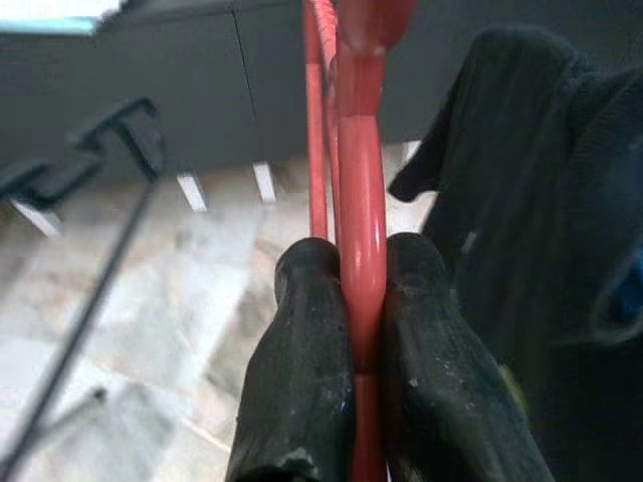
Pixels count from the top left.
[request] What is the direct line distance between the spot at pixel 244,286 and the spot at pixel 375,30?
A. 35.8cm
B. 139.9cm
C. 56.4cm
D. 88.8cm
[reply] D
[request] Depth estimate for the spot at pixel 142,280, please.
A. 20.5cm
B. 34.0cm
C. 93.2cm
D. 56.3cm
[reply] C
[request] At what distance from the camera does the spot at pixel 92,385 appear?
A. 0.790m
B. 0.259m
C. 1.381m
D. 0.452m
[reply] A
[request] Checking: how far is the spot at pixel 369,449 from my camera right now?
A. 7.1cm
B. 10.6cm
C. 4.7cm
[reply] A
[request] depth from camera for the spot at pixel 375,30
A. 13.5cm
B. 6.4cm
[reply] B
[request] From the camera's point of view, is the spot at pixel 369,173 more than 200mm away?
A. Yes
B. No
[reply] B
